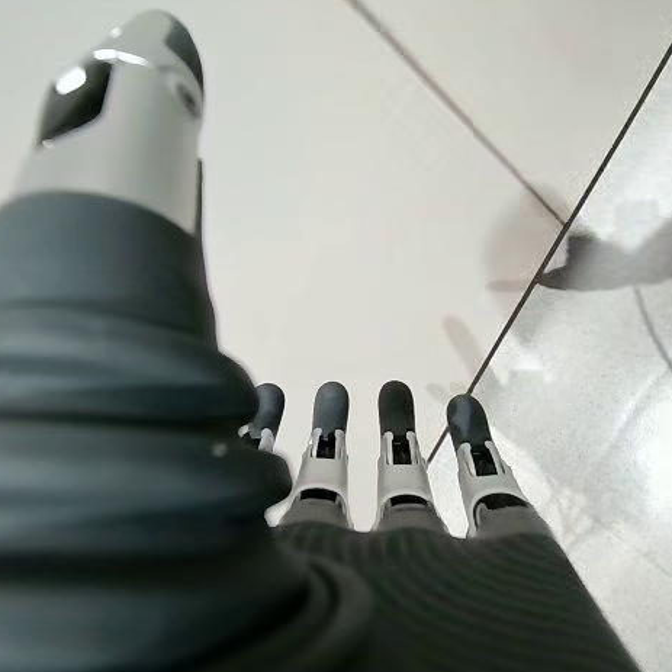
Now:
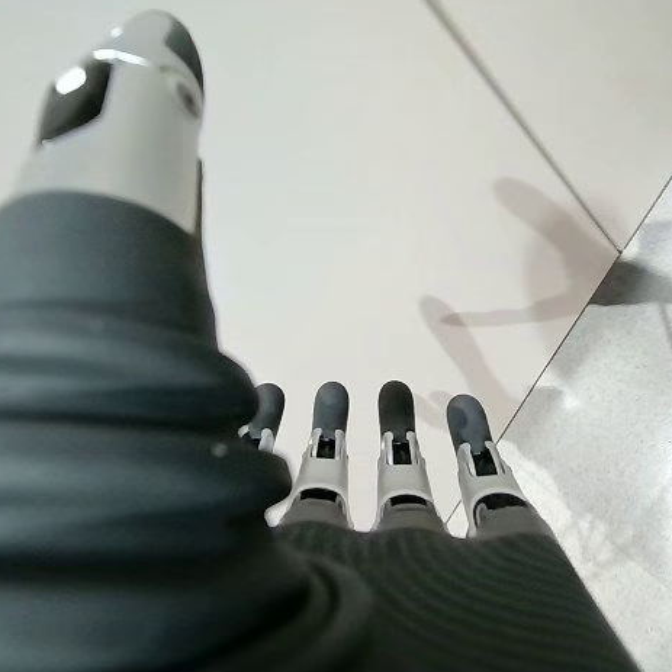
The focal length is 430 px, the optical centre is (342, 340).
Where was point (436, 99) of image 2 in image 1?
[365, 78]
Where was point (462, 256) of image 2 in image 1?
[407, 228]
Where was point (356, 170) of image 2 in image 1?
[294, 144]
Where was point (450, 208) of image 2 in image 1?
[391, 181]
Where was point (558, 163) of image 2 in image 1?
[492, 139]
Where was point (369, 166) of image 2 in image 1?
[306, 140]
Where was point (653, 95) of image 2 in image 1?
[581, 73]
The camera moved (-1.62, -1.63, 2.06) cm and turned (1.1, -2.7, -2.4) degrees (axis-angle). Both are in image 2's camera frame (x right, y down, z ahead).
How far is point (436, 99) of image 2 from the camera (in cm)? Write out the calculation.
Match in image 1: (365, 78)
Lens distortion: small
With the camera's turn undone = (365, 78) rotated by (-1.1, 2.7, 2.4) degrees = (396, 90)
Disparity in x = 396 - 436 = -40 px
Pixels from centre = 396 - 342 = 54 px
Depth = (focal length * move right - pixels from centre * move ahead) / disparity = (430 * (-1.62) - 54 * 2.06) / (-40) = (-696.6 - 111.24) / (-40) = -807.84 / (-40) = 20.2 cm
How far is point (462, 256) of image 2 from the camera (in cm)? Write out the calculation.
Match in image 1: (407, 228)
Lens distortion: small
With the camera's turn undone = (407, 228) rotated by (-1.1, 2.7, 2.4) degrees = (432, 239)
Disparity in x = 432 - 462 = -30 px
Pixels from centre = 432 - 342 = 90 px
Depth = (focal length * move right - pixels from centre * move ahead) / disparity = (430 * (-1.62) - 90 * 2.06) / (-30) = (-696.6 - 185.4) / (-30) = -882 / (-30) = 29.4 cm
